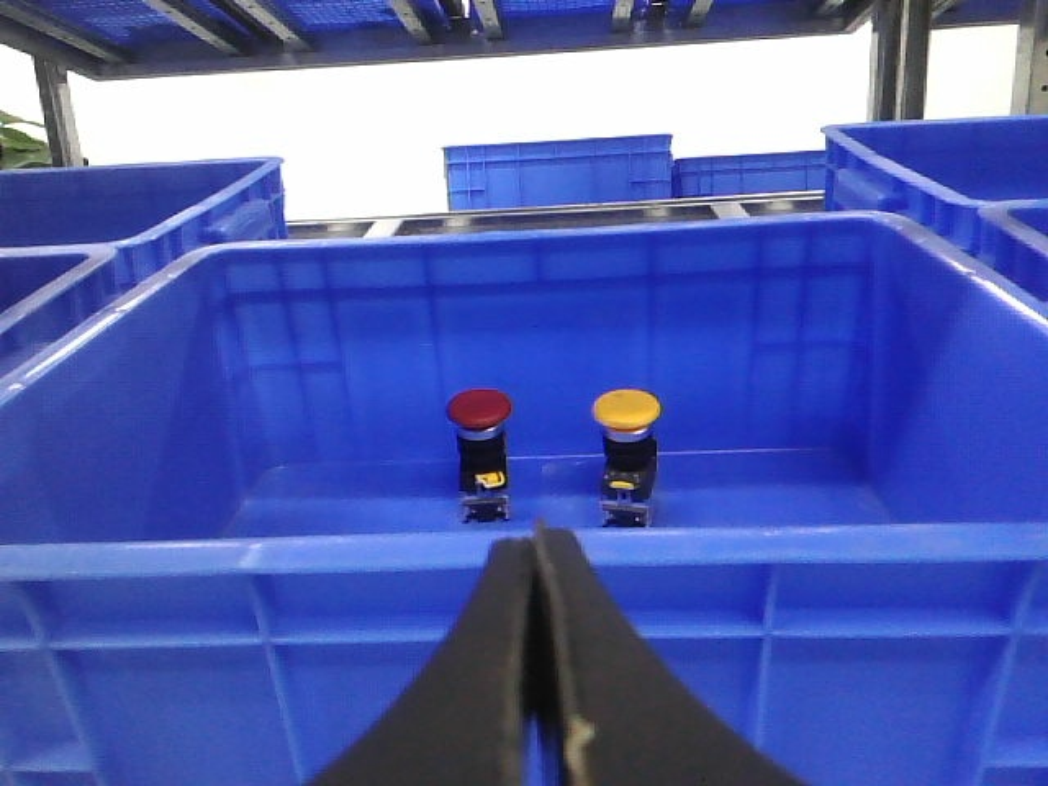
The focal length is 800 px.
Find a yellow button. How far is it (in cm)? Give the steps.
Pixel: (626, 408)
Endpoints: (591, 410), (662, 410)
Size in pixels = 662 - 591 = 71 px
Physical size ≈ 4.0 cm
Distance = focal length × physical size / size in pixels = 800 × 4.0 / 71 = 45.1 cm
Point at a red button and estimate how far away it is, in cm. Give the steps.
Pixel: (478, 411)
Endpoints: (447, 410), (511, 410)
Size in pixels = 511 - 447 = 64 px
Physical size ≈ 3.8 cm
Distance = focal length × physical size / size in pixels = 800 × 3.8 / 64 = 47.5 cm
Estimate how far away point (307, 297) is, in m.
0.515
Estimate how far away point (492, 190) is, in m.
1.547
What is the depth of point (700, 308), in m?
0.507
